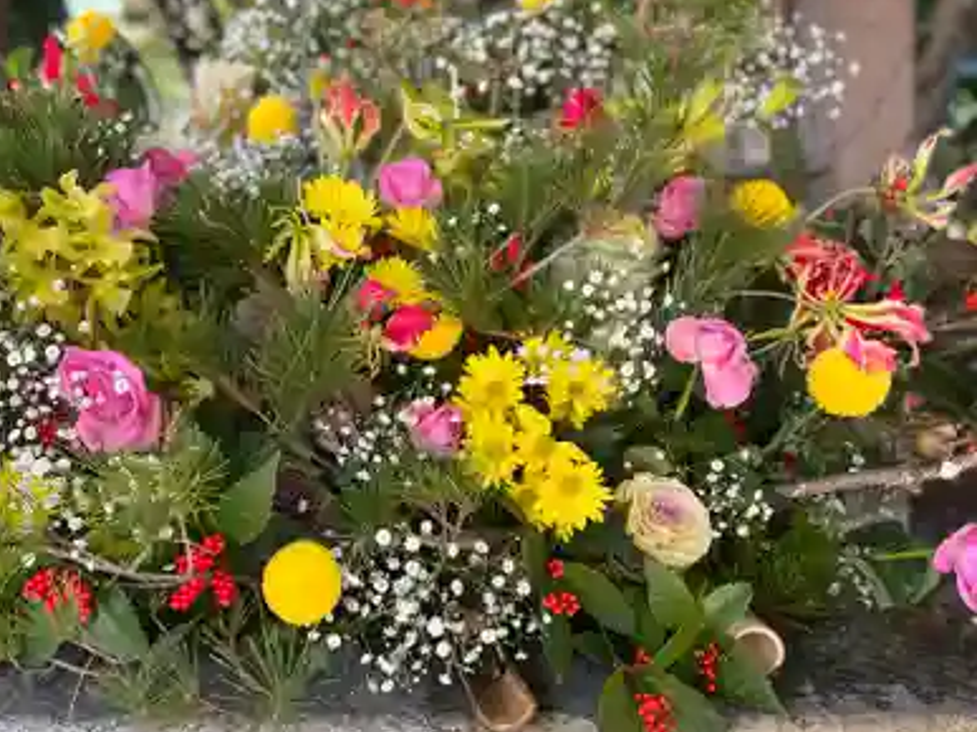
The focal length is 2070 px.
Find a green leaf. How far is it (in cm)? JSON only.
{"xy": [248, 503], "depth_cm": 124.3}
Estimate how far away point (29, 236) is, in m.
1.247
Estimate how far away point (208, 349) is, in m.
1.296
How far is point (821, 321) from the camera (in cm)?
131.2
